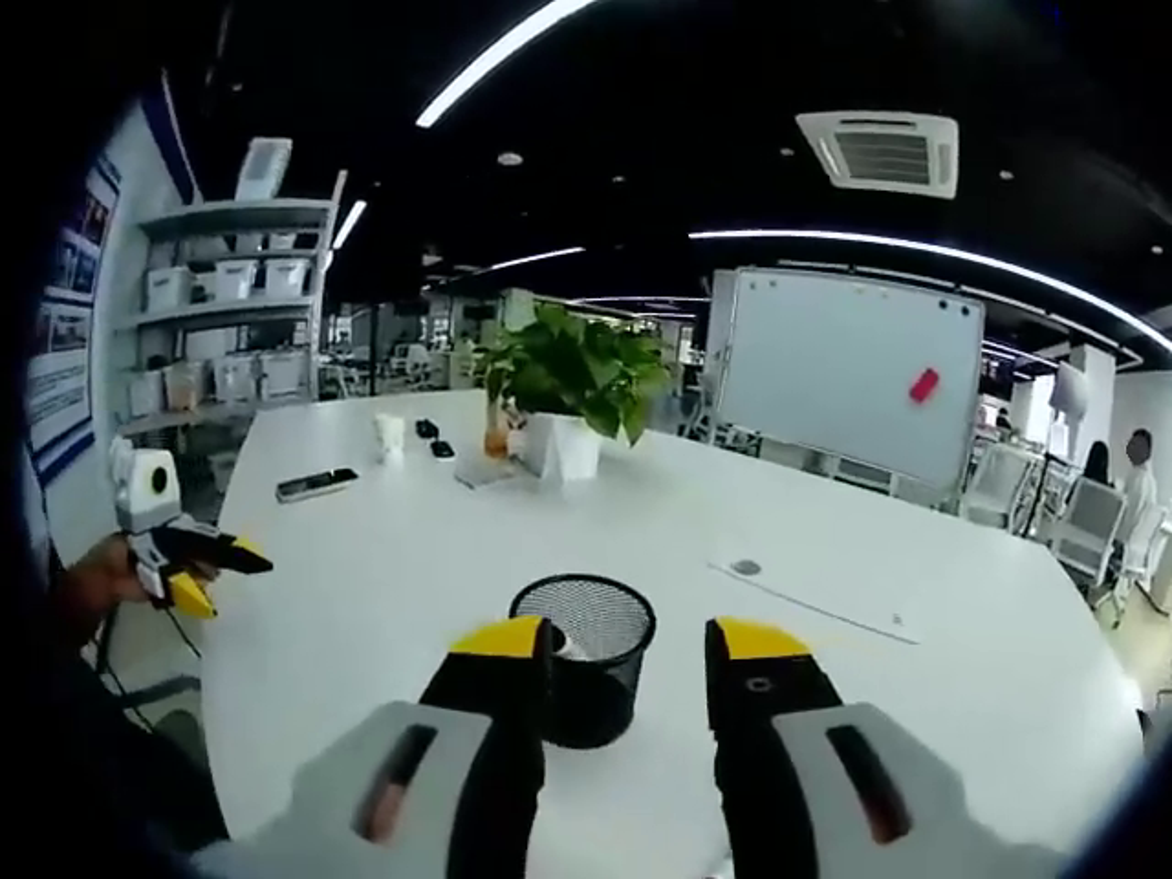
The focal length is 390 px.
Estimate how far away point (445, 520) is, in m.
0.514
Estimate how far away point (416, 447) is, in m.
0.846
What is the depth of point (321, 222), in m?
1.609
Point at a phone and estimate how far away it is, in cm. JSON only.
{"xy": [332, 480], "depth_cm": 56.3}
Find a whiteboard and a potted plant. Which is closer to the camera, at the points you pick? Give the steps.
Whiteboard: pixel (832, 348), depth ~ 106.9 cm
Potted plant: pixel (583, 376), depth ~ 62.9 cm
Comparison: 62.9 < 106.9
Closer: potted plant
